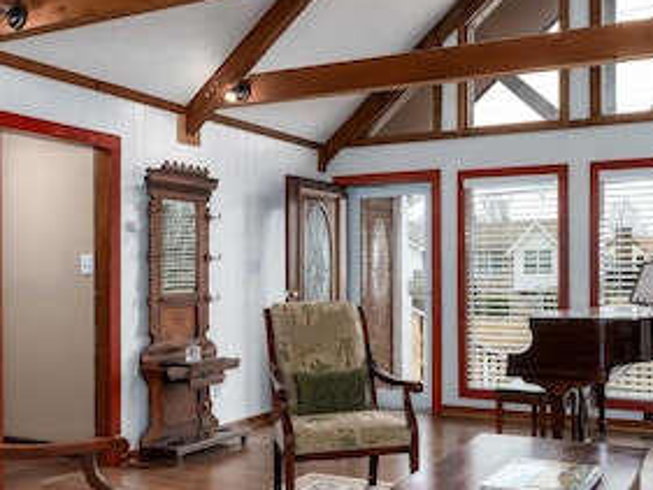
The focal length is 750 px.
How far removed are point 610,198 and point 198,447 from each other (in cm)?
373

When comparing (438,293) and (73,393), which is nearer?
(73,393)

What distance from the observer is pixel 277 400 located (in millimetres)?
3801

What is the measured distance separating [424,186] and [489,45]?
2.13 metres

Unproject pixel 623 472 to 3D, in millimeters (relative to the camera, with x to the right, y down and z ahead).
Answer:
(1086, 830, 2604)

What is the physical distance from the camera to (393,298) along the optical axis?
7.41m

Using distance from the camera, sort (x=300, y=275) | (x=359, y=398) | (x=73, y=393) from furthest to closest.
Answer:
(x=300, y=275)
(x=73, y=393)
(x=359, y=398)

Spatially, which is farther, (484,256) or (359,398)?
(484,256)

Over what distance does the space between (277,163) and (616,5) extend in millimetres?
3130

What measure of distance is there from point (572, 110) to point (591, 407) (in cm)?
245

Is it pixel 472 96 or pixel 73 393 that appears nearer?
pixel 73 393

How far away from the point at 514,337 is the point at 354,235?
6.11ft

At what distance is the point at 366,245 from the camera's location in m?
7.28

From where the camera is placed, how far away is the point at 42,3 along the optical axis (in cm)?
405

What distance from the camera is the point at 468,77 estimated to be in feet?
16.6

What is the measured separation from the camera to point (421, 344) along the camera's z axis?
769 cm

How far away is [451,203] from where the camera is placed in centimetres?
664

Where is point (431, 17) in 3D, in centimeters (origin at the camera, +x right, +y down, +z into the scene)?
(92, -195, 651)

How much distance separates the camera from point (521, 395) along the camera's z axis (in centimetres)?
471

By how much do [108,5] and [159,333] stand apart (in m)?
2.41

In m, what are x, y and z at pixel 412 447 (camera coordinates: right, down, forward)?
(0.44, 1.02, 3.69)

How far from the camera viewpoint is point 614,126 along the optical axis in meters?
5.94

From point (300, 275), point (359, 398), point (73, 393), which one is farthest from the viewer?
point (300, 275)
